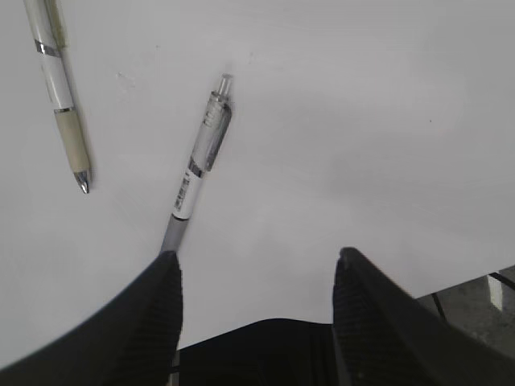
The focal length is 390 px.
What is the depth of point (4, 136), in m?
0.257
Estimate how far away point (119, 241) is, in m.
0.277
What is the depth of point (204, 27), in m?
0.227
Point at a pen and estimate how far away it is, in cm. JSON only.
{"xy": [219, 112], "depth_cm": 23.3}
